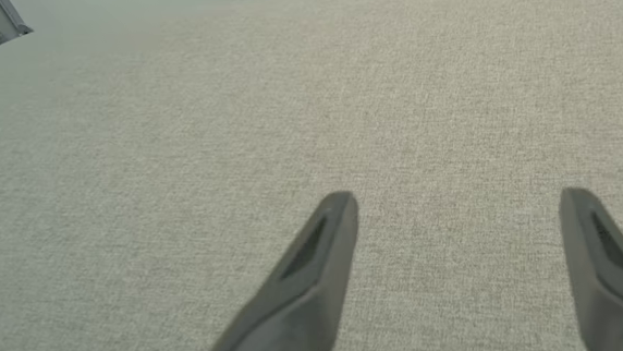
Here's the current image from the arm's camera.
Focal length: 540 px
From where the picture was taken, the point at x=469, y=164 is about 10 in away.
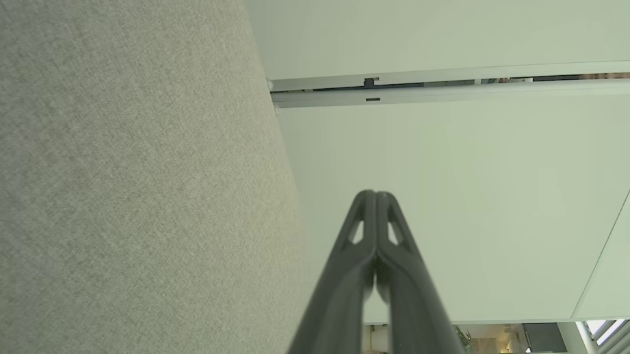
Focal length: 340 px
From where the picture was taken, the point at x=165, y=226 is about 9 in away.
